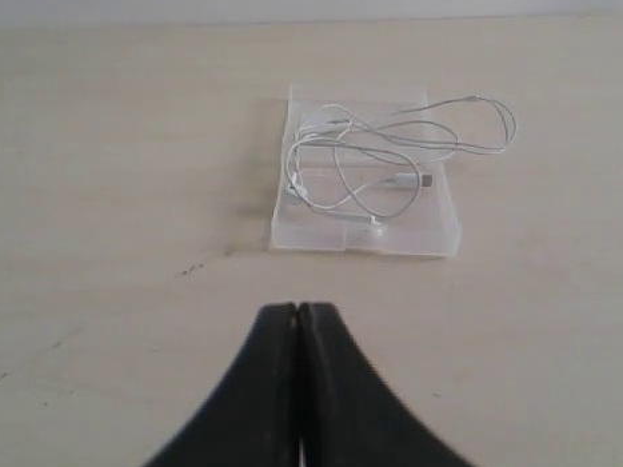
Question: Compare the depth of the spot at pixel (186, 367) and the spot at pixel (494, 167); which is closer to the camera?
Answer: the spot at pixel (186, 367)

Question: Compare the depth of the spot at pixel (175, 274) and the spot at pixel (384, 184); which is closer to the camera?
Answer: the spot at pixel (175, 274)

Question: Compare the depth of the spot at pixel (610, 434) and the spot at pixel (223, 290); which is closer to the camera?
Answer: the spot at pixel (610, 434)

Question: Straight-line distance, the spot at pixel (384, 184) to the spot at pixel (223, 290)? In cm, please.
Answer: 13.9 cm

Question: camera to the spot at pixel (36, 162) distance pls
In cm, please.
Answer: 45.2 cm

